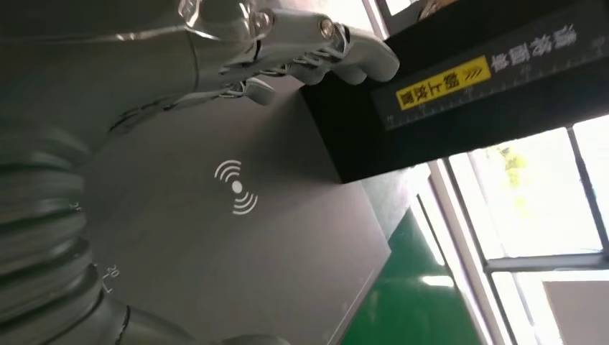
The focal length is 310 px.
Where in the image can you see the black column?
(459,94)

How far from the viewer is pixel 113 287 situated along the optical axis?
0.685 ft

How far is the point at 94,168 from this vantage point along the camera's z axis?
214 millimetres
